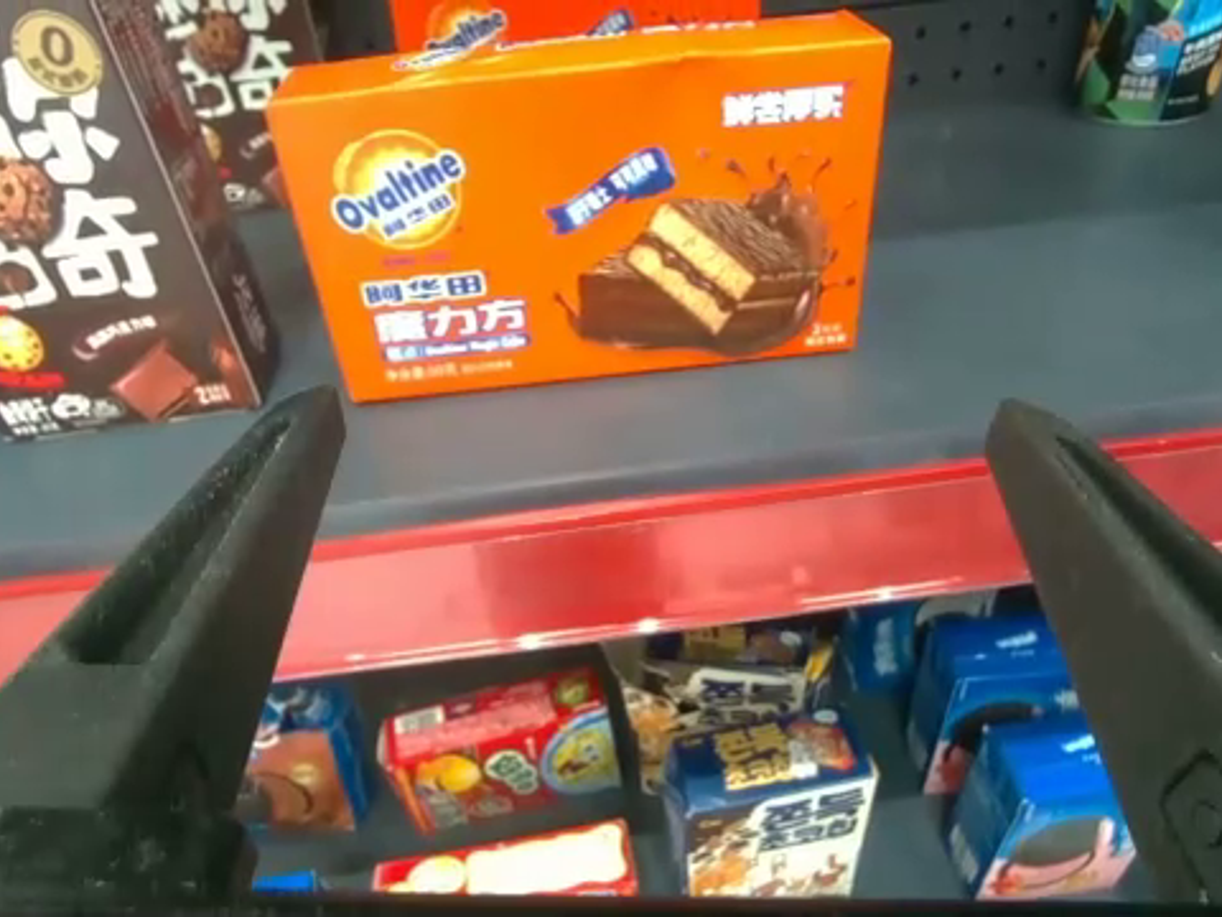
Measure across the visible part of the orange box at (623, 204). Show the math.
Real size ≈ 17.6 cm
Endpoints: (302, 236), (875, 179)
Size in pixels = √((875 − 302)² + (236 − 179)²) = 576 px
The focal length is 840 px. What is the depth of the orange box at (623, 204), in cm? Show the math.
Distance from the camera = focal length × real size ÷ size in pixels = 840 × 17.6 ÷ 576 = 25.7 cm
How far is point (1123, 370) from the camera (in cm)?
27.7
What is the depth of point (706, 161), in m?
0.249
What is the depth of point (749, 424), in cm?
26.8
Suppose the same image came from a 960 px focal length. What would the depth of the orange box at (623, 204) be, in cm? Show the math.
Distance from the camera = focal length × real size ÷ size in pixels = 960 × 17.6 ÷ 576 = 29.3 cm
